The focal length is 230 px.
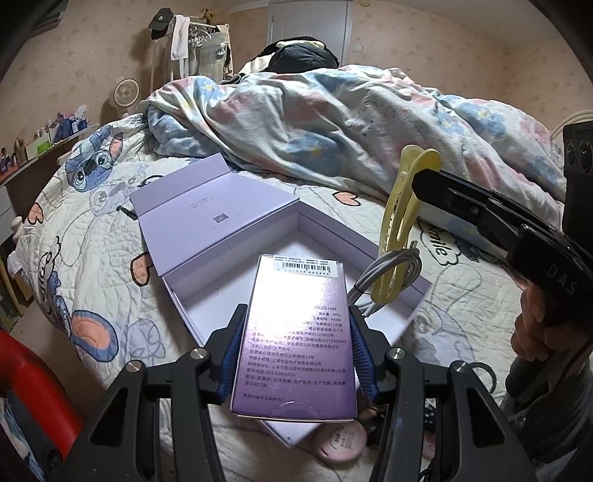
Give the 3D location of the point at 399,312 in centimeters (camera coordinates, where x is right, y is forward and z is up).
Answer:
(13.1, 26.0, -7.8)

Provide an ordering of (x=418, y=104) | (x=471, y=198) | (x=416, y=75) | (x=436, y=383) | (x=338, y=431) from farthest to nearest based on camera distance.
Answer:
(x=416, y=75)
(x=418, y=104)
(x=338, y=431)
(x=471, y=198)
(x=436, y=383)

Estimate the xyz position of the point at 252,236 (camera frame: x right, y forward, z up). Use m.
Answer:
(-0.058, 0.303, 0.020)

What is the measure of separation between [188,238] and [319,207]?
23.8 cm

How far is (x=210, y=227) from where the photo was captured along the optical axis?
0.951 feet

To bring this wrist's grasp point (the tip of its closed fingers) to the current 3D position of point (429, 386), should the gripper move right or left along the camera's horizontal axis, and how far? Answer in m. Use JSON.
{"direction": "right", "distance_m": 0.049}

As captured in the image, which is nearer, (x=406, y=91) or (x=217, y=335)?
(x=217, y=335)

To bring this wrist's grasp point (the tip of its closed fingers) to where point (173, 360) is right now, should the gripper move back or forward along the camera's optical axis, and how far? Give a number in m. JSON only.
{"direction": "forward", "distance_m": 0.071}

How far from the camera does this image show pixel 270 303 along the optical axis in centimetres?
10.7

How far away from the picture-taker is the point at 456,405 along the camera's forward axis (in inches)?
1.80

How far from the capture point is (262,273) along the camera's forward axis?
0.392ft

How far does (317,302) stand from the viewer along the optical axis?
11.1 centimetres

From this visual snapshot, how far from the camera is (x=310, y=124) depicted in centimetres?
46.9

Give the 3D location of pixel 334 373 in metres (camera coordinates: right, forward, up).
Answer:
(0.016, 0.085, -0.051)

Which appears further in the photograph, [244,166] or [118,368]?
[244,166]

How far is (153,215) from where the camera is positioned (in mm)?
356

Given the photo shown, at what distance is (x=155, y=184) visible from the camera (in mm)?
384

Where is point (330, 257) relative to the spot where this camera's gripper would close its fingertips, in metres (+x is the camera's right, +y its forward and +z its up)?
(0.050, 0.194, 0.025)

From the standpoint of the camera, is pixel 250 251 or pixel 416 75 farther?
pixel 416 75

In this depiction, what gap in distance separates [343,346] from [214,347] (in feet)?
0.18

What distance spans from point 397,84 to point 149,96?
833 mm

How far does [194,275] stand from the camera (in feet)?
0.85

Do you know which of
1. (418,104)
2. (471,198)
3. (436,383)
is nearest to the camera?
(436,383)

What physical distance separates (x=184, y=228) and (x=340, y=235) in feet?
0.73

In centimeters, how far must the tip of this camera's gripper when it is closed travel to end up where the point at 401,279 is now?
7.8

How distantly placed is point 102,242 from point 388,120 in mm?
608

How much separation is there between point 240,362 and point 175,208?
351 millimetres
